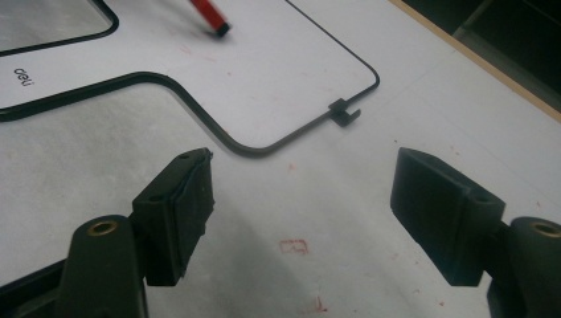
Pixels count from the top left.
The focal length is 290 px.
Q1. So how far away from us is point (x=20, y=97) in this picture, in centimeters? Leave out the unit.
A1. 13.4

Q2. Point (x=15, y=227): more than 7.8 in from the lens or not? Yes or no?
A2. No

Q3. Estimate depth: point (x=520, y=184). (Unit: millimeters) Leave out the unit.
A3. 227

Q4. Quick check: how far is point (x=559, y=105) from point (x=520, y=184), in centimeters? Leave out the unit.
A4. 150.7

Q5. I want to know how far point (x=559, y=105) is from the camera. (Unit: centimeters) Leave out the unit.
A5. 127.5

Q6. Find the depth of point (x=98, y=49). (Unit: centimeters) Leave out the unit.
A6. 16.6

